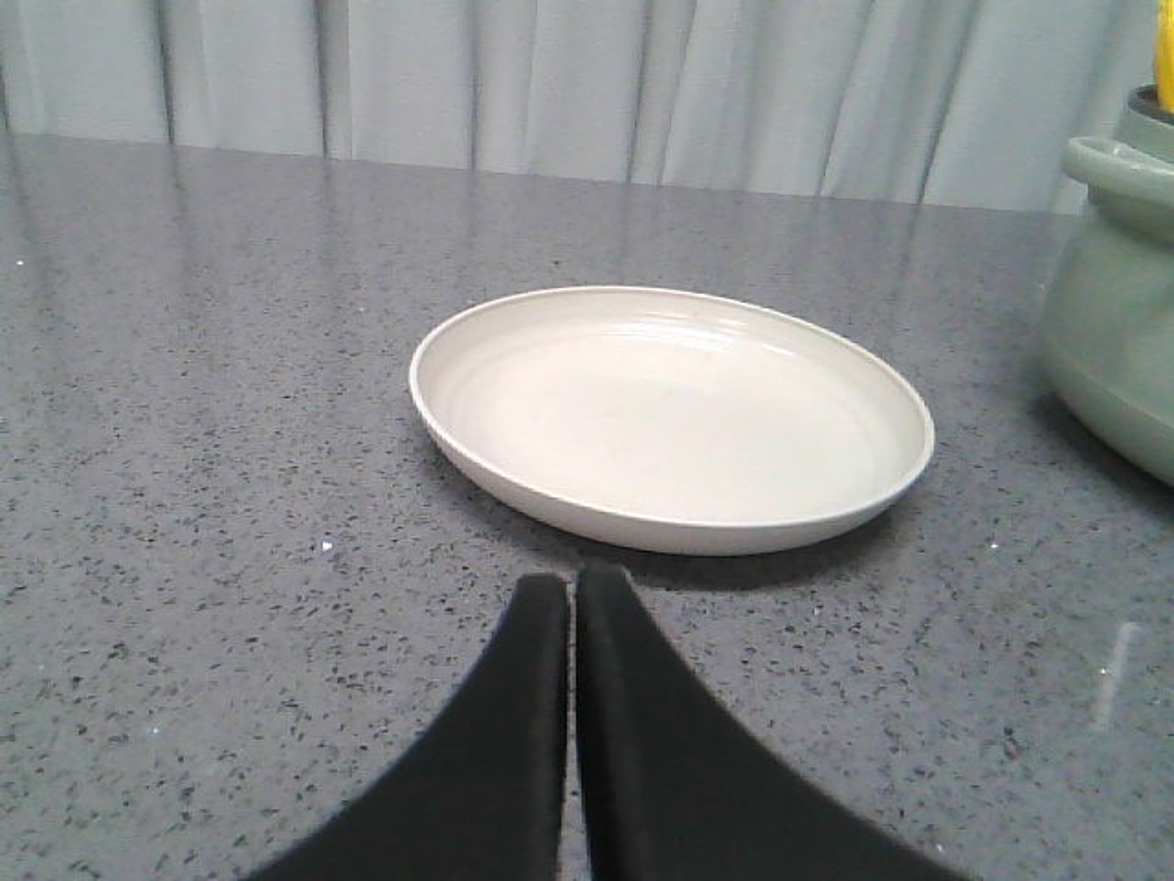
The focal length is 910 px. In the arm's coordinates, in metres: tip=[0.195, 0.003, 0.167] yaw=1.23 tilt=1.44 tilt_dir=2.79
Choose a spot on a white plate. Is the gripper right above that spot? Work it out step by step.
White plate: pixel (670, 413)
Going straight down, the gripper lands: below the picture
Gap right in the picture ≈ 0.054 m
Gap up in the picture ≈ 0.230 m
Picture right, in the arm's axes = (cos(yaw), sin(yaw)) = (cos(1.23), sin(1.23)) = (0.334, 0.942)
Picture up, in the arm's axes = (-sin(yaw), cos(yaw)) = (-0.942, 0.334)
Move = gap right × picture right + gap up × picture up = 0.054 × (0.334, 0.942) + 0.230 × (-0.942, 0.334) = (-0.199, 0.128) m
New position = tip + move = (0.195, 0.003) + (-0.199, 0.128) = (-0.004, 0.131) m
Distance to move = √((-0.199)² + 0.128²) = 0.237 m
Lined up (within 0.02 m)? 0.237 ≥ 0.02, so no
